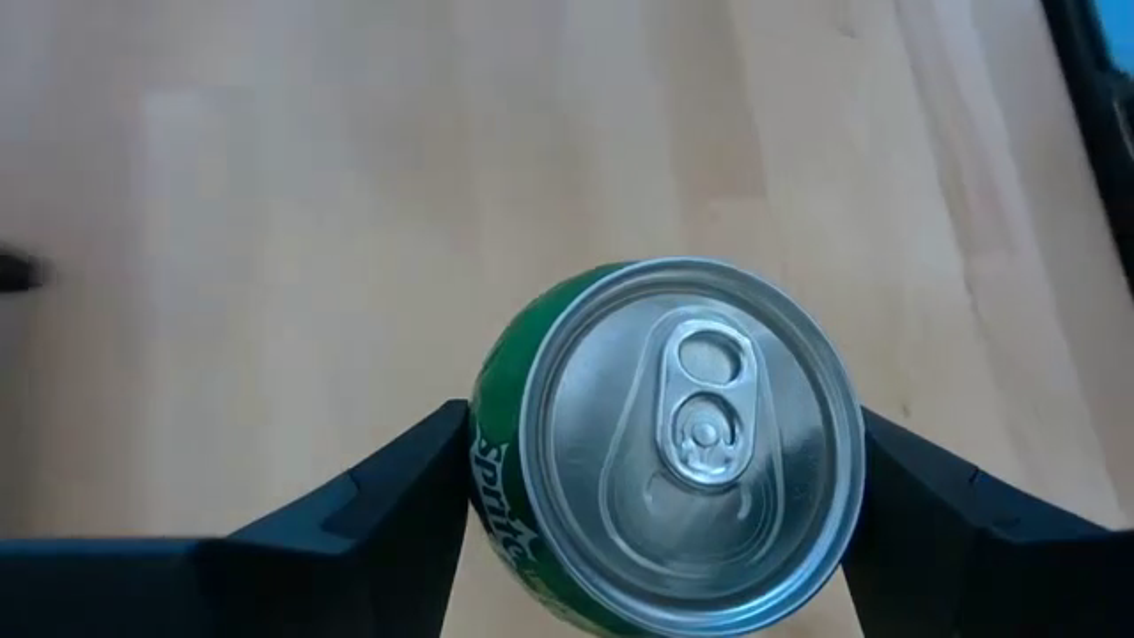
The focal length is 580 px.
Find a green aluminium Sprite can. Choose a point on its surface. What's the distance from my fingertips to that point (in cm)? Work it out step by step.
Where the fingertips would meet: at (625, 425), depth: about 11.0 cm
Green aluminium Sprite can: at (667, 451), depth: about 8.0 cm
Ahead = object depth - fingertip depth = 8.0 - 11.0 = -3.0 cm
Right of the fingertips: about 0.3 cm
Down from the fingertips: about -0.1 cm
Straight-line distance = sqrt(ahead^2 + right^2 + down^2) = sqrt((-3.0)^2 + 0.3^2 + (-0.1)^2) = 3.0 cm
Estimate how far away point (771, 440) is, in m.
0.08
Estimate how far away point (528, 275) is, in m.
0.26
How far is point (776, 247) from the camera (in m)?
0.28
